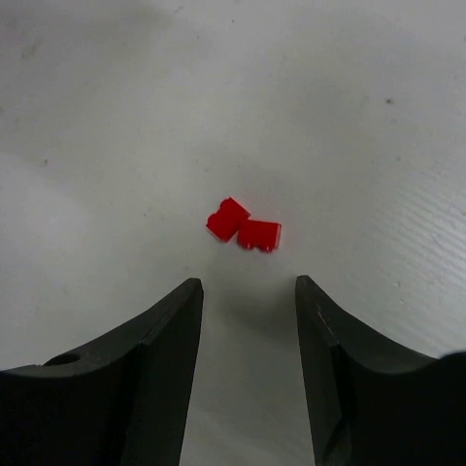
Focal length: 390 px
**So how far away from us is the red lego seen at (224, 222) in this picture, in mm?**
The red lego seen at (224, 222) sits about 160 mm away.

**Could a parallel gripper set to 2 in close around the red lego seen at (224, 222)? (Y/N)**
Y

